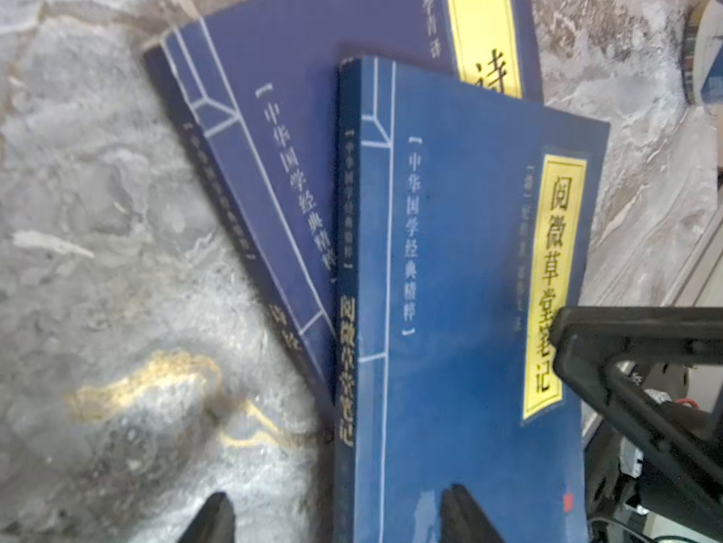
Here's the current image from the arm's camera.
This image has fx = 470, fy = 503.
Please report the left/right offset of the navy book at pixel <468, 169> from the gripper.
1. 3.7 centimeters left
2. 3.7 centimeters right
2
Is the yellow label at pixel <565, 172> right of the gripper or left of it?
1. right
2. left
1
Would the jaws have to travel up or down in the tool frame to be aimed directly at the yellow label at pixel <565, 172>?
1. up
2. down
1
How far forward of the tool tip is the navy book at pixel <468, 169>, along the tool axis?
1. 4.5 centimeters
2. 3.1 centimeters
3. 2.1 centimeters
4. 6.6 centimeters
4
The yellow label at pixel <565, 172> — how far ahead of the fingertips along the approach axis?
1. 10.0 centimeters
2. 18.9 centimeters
1
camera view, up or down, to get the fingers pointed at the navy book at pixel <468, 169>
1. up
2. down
1
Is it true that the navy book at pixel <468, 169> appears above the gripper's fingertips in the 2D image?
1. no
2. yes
2
